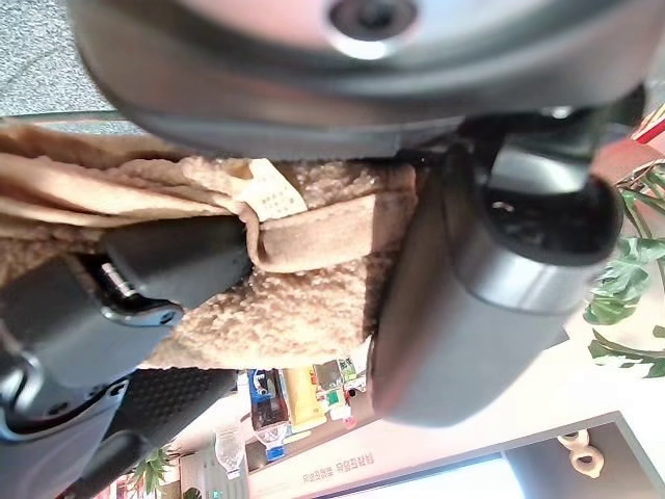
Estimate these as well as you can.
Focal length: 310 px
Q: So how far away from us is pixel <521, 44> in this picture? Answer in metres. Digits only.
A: 0.043
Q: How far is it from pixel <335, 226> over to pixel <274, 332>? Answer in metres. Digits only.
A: 0.040
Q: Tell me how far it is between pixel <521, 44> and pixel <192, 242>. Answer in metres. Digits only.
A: 0.087
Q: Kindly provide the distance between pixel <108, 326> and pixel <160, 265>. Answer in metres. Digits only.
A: 0.020
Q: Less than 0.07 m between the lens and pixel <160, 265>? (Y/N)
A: N
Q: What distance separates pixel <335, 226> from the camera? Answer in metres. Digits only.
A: 0.085
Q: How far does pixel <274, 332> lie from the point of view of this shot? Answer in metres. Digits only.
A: 0.100
